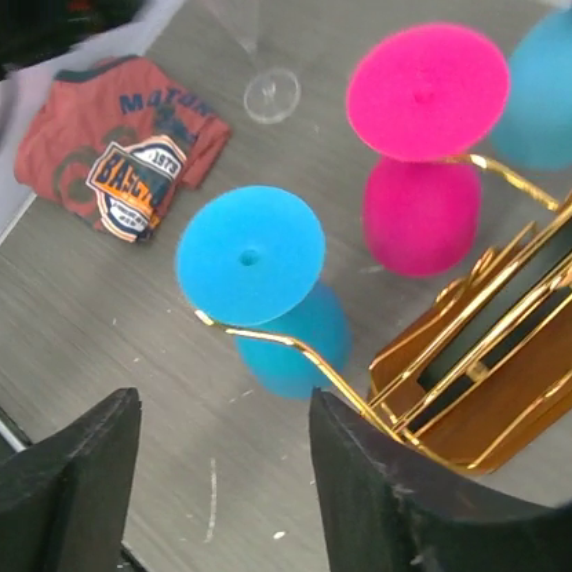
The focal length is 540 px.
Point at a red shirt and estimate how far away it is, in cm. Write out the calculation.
Pixel: (120, 137)
Endpoints: (81, 215), (161, 72)
Apparent size = √((161 − 81)² + (215 − 72)²) = 164 px
Physical size ≈ 20.1 cm
Distance from the camera = focal length × physical size / apparent size = 540 × 20.1 / 164 = 66.2 cm
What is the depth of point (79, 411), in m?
0.609
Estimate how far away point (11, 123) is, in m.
0.692
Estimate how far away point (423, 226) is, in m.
0.340
